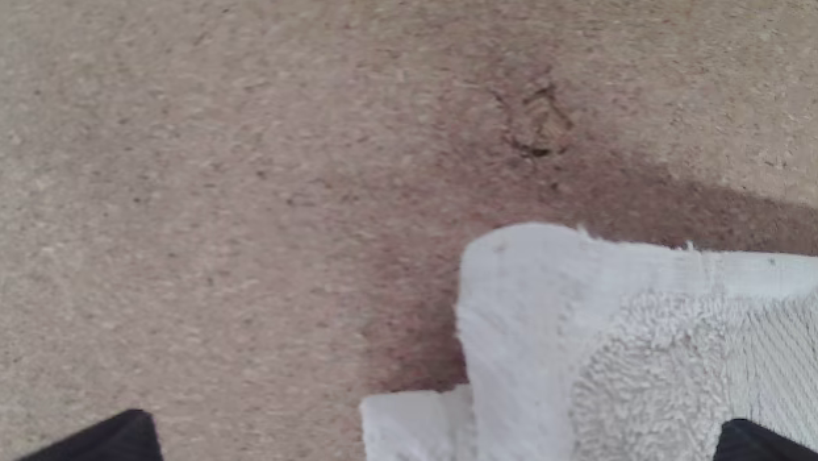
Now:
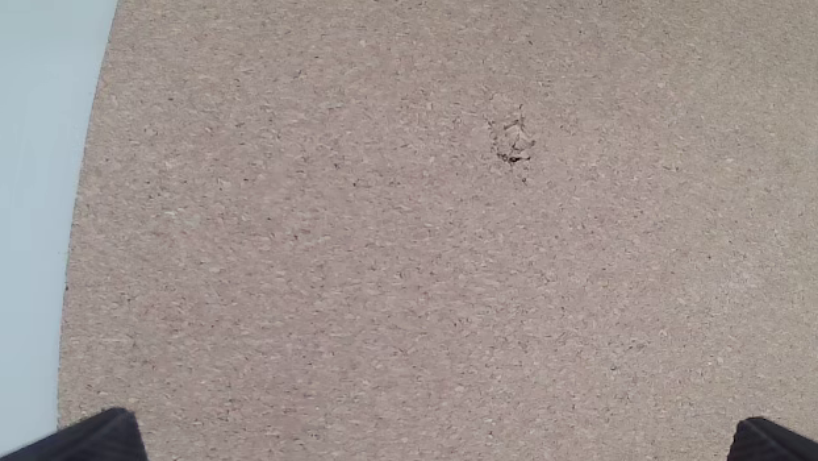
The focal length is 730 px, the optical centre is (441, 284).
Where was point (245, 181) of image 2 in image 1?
[136, 202]
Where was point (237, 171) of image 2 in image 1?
[125, 189]
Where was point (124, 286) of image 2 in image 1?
[7, 343]
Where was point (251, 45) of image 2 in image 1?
[140, 0]
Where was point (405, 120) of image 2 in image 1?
[364, 99]
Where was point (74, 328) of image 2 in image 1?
out of view
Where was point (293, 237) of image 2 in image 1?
[210, 280]
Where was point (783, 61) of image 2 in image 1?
out of view
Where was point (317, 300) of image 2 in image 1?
[244, 368]
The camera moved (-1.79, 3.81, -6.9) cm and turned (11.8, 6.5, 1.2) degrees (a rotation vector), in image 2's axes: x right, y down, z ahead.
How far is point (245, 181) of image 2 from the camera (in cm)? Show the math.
In image 1: (136, 202)
Lens distortion: too large to triangulate
Depth ~ 18.5 cm
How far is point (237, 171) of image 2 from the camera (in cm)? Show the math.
In image 1: (125, 189)
Lens distortion: too large to triangulate
Depth ~ 18.4 cm
